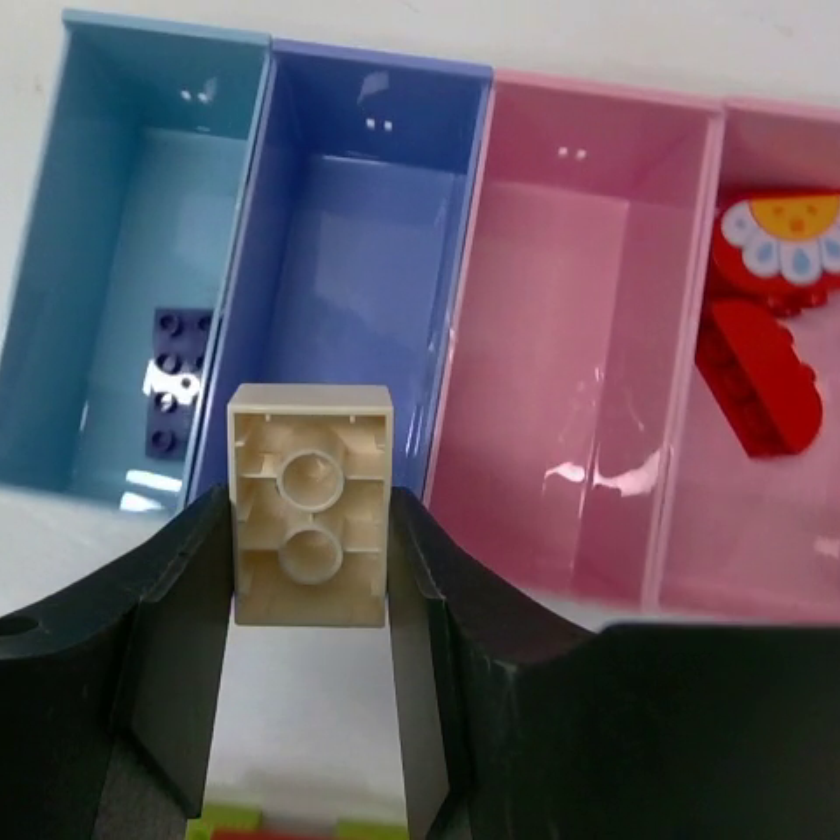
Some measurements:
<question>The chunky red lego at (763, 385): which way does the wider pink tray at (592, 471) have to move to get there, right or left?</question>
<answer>right</answer>
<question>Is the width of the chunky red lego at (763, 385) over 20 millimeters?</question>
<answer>Yes.</answer>
